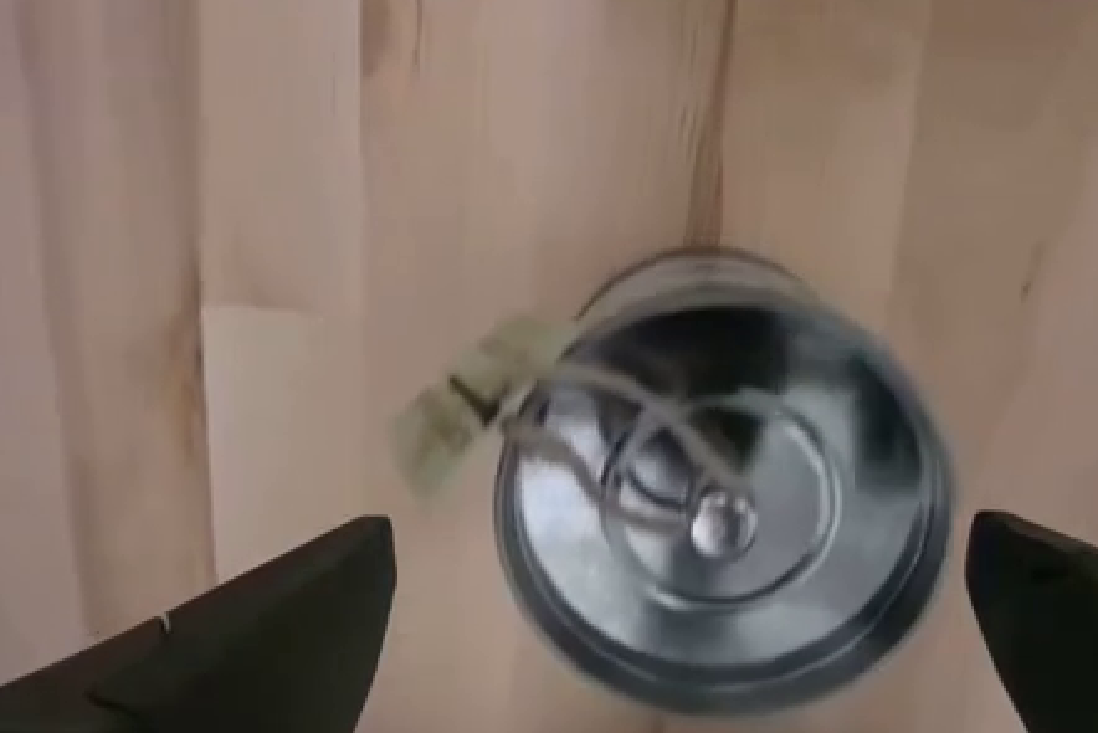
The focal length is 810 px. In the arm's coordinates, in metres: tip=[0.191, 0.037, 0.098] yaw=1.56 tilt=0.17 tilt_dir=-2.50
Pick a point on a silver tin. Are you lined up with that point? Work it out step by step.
Silver tin: pixel (721, 542)
Going straight down, the gripper lands at: (691, 499)
Gap right in the image: about 0.005 m
Gap up in the image: about -0.008 m
Image right, in the arm's axes = (cos(yaw), sin(yaw)) = (cos(1.56), sin(1.56)) = (0.011, 1.000)
Image up, in the arm's axes = (-sin(yaw), cos(yaw)) = (-1.000, 0.011)
Move = gap right * image right + gap up * image up = 0.005 * (0.011, 1.000) + (-0.008) * (-1.000, 0.011) = (0.008, 0.005) m
Goal = tip + move = (0.191, 0.037) + (0.008, 0.005) = (0.199, 0.042) m
Distance to move = sqrt(0.008^2 + 0.005^2) = 0.009 m
Lined up (within 0.02 m)? 0.009 < 0.02, so yes
